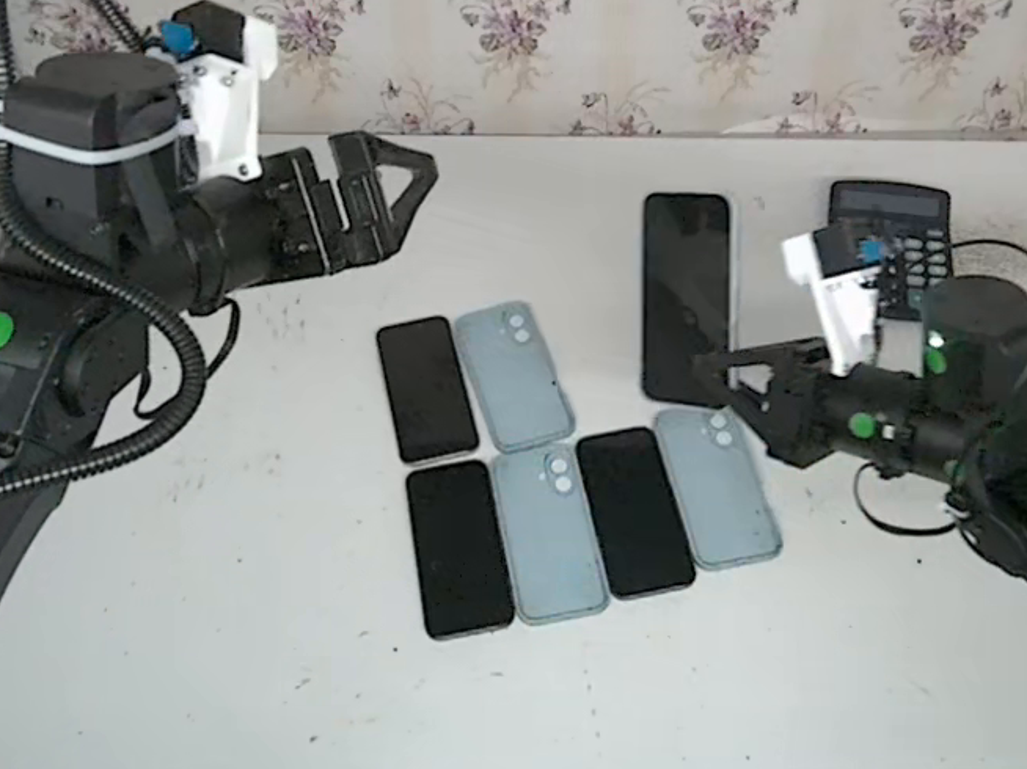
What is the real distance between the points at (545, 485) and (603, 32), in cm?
49.3
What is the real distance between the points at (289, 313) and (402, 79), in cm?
29.8
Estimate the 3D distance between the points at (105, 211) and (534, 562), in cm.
54.9
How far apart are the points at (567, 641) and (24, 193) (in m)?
0.581
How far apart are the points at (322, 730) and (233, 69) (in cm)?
51.3
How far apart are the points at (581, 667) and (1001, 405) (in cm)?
41.7
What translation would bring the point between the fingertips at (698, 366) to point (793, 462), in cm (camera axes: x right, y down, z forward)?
4.5, 4.8, -9.1
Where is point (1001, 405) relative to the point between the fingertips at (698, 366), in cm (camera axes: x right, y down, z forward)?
13.5, 0.3, -17.5
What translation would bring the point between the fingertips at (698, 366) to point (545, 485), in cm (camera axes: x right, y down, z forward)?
-10.2, 12.0, 18.8
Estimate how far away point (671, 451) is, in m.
0.992
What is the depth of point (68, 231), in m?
0.473
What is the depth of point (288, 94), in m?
1.233
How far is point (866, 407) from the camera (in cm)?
68.3
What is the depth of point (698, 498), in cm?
95.3
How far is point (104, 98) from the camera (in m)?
0.460
